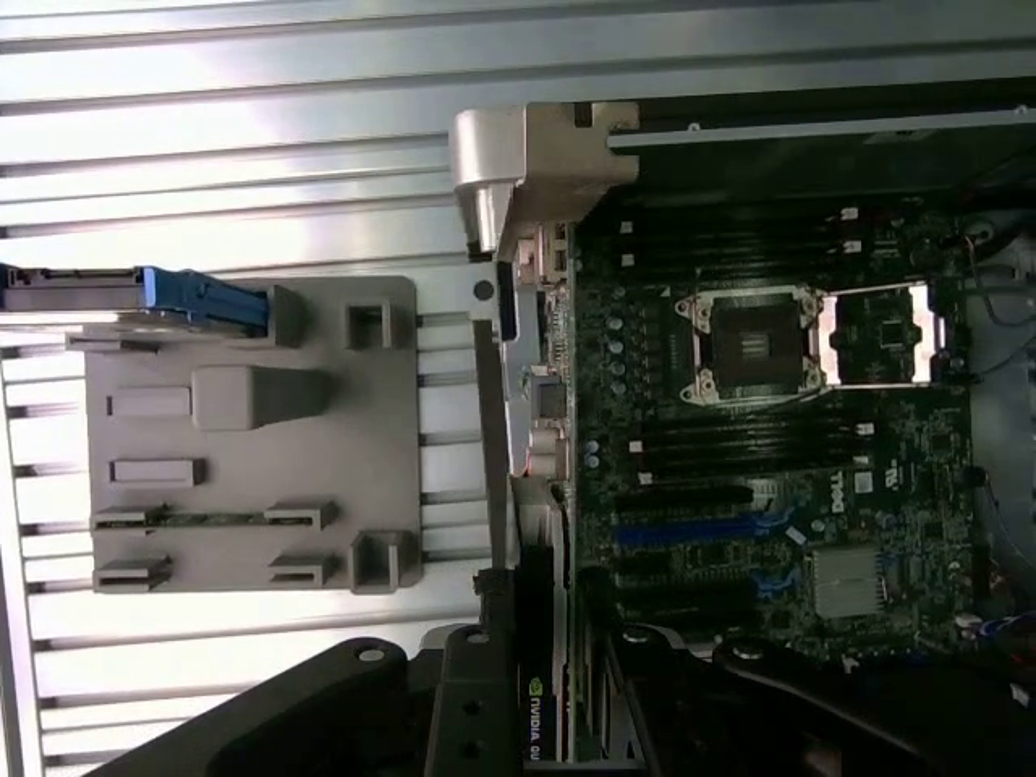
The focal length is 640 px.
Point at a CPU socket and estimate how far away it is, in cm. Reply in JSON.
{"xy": [756, 340], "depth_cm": 41.0}
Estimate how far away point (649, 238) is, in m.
0.40
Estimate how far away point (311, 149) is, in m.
0.42
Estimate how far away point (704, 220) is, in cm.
40.6
